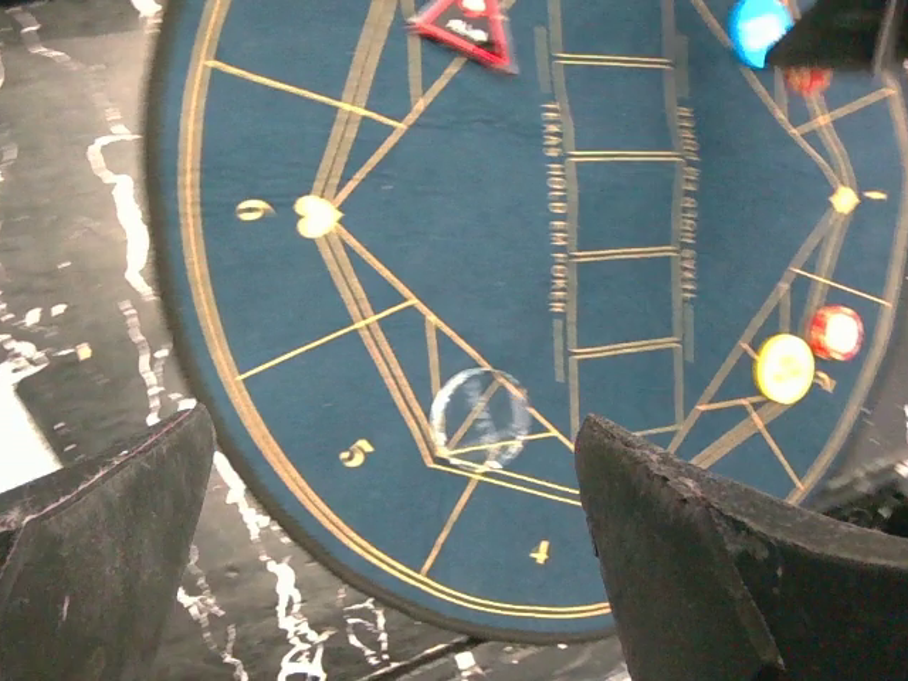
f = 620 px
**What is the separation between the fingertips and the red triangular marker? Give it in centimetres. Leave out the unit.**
28.7

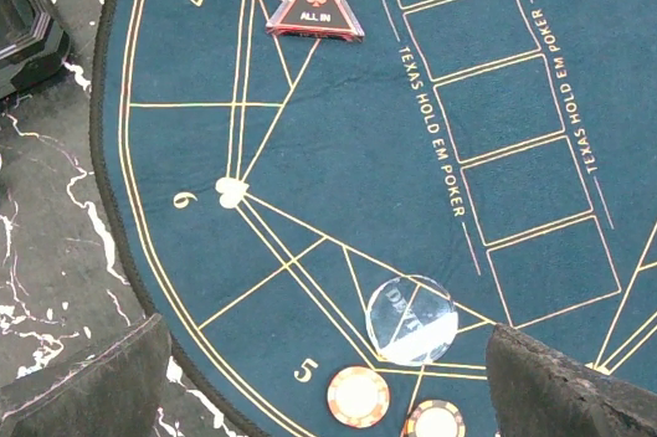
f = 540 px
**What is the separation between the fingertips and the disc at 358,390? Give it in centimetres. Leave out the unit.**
22.6

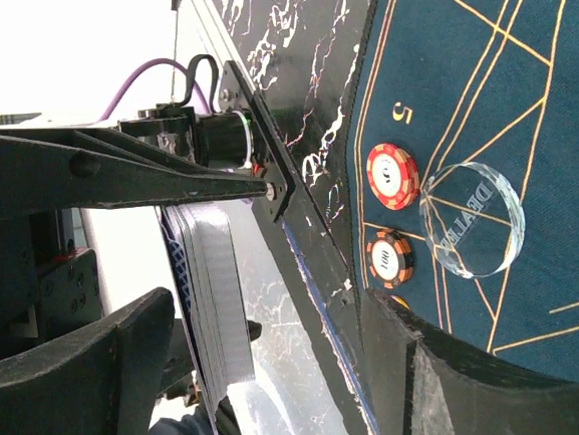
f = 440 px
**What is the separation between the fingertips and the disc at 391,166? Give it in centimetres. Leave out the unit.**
16.1

